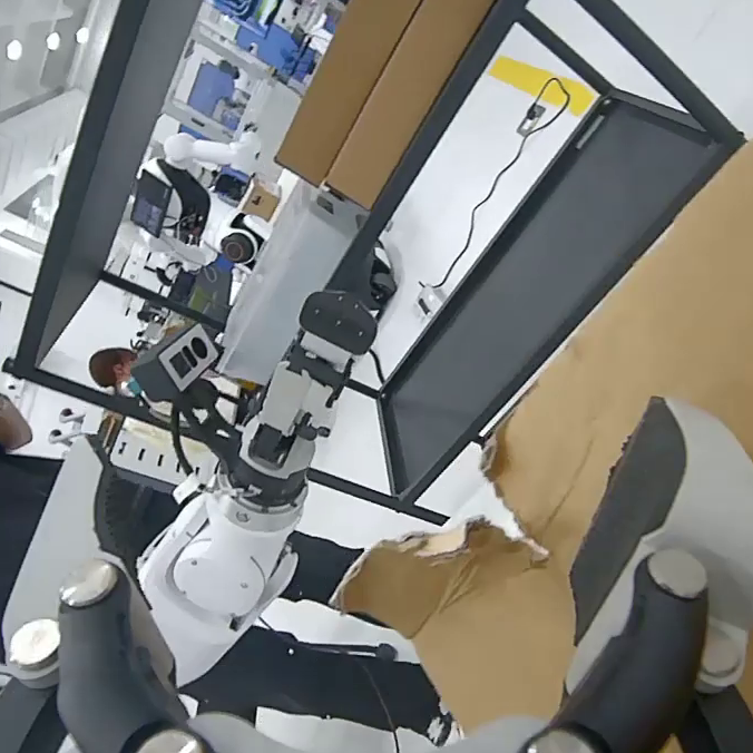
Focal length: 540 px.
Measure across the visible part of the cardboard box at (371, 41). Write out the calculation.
Actual size: about 6.4 cm
Edges: (338, 24), (391, 52)
Size in pixels = sqrt((391 - 338)^2 + (52 - 24)^2) = 60 px
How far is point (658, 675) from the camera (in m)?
0.067
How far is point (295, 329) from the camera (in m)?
0.731
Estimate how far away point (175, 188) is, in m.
1.859
